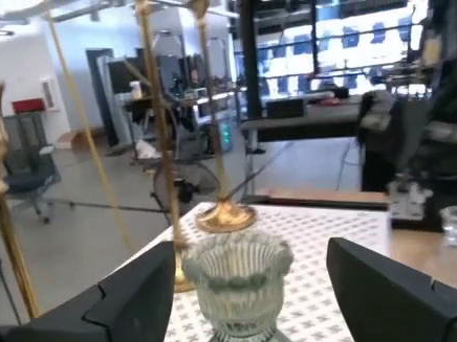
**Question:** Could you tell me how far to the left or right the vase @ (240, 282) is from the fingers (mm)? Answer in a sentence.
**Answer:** That's 4 mm to the left.

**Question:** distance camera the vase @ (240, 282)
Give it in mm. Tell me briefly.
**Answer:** Approximately 84 mm.

